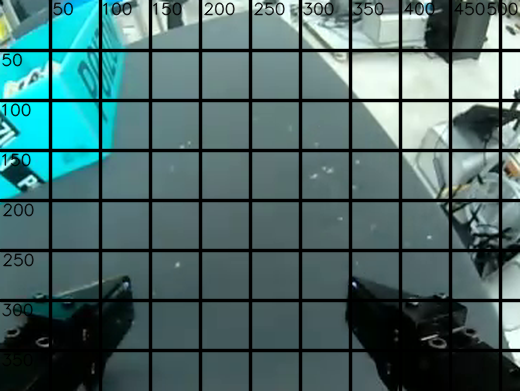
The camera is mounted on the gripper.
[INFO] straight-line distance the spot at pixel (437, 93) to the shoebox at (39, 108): 190.4cm
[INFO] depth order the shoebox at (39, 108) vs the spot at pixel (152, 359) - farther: The shoebox at (39, 108)
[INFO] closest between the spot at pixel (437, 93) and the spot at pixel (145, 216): The spot at pixel (145, 216)
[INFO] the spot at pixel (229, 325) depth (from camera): 25.5cm
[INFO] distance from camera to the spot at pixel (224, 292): 27.4cm
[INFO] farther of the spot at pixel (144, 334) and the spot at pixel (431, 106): The spot at pixel (431, 106)
